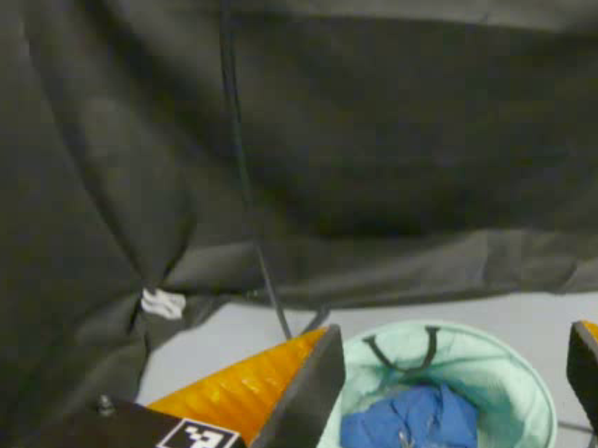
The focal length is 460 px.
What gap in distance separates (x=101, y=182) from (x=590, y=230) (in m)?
1.136

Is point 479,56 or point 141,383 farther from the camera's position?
point 141,383

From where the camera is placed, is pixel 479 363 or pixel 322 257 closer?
pixel 479 363

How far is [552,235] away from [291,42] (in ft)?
2.668

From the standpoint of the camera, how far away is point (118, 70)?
0.754 metres

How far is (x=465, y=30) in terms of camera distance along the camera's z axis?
0.625 m

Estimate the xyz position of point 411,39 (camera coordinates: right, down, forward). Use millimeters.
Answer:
(171, -341, 653)

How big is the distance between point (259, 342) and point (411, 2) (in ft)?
2.966

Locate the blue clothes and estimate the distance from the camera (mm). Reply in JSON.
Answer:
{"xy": [412, 437], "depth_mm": 616}

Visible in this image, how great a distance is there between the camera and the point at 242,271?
110.9 cm

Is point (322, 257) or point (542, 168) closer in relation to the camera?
point (542, 168)

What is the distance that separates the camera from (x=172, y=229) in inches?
40.21

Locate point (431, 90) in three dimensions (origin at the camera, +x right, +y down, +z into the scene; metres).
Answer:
(0.226, -0.267, 0.724)

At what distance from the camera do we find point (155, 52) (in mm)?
728

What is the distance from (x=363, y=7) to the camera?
0.621 metres

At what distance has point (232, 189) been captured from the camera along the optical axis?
984 mm

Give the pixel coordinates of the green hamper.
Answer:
[505, 392]

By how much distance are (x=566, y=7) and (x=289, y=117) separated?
1.777 ft

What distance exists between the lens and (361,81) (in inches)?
28.52
